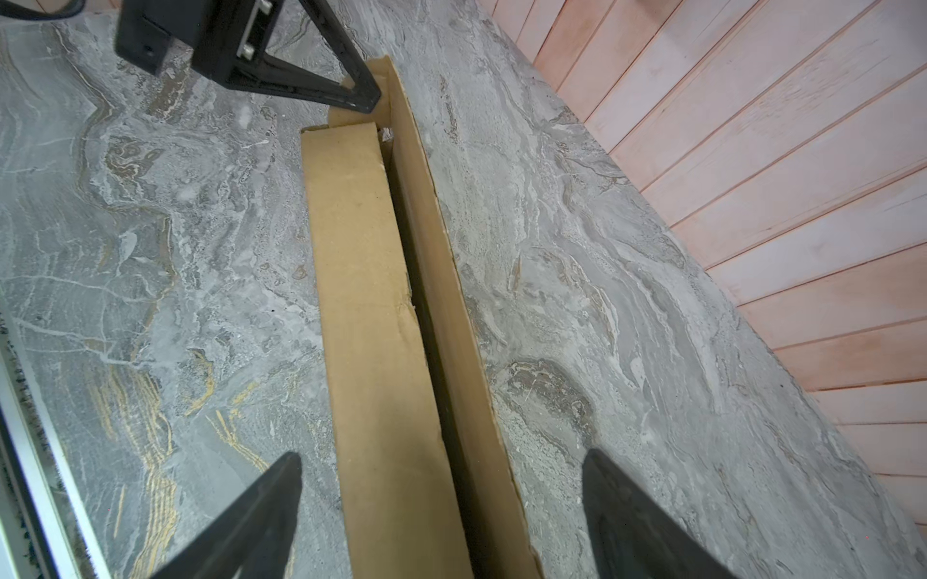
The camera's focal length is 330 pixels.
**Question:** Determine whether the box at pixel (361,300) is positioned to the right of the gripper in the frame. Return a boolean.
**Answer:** False

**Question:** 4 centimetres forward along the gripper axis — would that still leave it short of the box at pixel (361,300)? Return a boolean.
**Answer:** True

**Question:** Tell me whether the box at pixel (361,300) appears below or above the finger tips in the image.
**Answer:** Above

